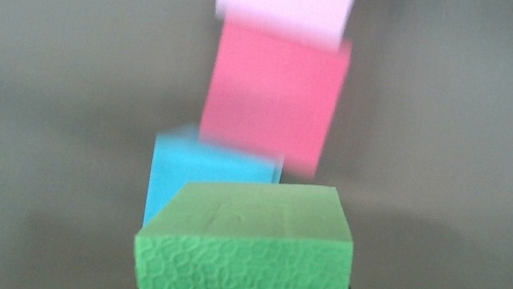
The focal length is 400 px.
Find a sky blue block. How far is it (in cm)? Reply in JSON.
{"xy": [185, 159], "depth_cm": 19.5}
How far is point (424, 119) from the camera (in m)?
0.233
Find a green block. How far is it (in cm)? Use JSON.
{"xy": [244, 263], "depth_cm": 10.7}
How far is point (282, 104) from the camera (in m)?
0.184
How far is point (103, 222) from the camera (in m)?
0.271
